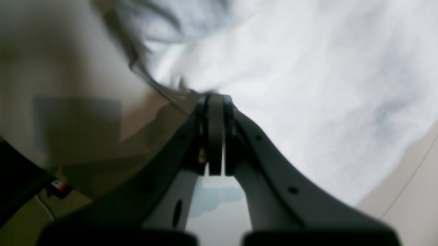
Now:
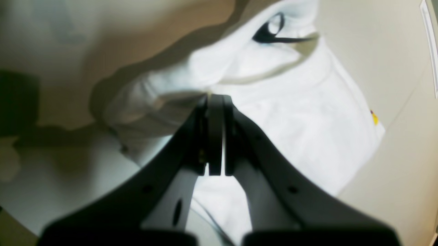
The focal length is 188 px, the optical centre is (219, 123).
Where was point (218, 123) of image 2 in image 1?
on the gripper
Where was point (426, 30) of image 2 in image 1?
out of view
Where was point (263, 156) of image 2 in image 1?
on the gripper
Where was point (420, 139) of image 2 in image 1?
out of view
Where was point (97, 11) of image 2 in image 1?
out of view
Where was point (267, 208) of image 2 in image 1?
on the gripper
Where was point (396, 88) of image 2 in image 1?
out of view
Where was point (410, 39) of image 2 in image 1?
out of view
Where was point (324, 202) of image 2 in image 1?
on the gripper
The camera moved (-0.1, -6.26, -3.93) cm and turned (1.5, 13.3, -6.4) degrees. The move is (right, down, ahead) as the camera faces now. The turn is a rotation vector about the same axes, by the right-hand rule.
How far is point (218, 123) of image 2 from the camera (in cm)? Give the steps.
Match in image 1: it moves with the camera, so can't triangulate
Estimated depth: about 9.2 cm
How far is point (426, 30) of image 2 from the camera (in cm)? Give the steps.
Match in image 1: out of view, so can't triangulate
Estimated depth: about 33.8 cm
